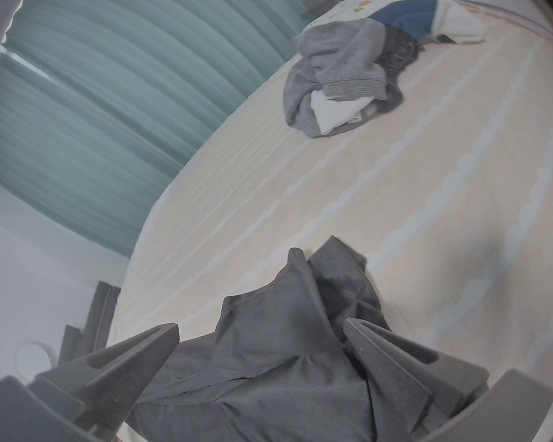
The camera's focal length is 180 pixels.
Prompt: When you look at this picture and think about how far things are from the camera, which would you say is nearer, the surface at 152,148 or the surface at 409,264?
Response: surface at 409,264

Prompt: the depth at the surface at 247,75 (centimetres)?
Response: 112.2

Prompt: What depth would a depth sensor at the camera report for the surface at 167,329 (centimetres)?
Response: 7.2

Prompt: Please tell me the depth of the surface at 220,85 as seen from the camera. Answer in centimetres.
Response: 111.9

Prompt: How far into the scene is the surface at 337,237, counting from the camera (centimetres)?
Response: 18.9

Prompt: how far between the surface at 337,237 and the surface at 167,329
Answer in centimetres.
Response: 17.0

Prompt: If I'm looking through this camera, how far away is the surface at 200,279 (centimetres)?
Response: 30.9

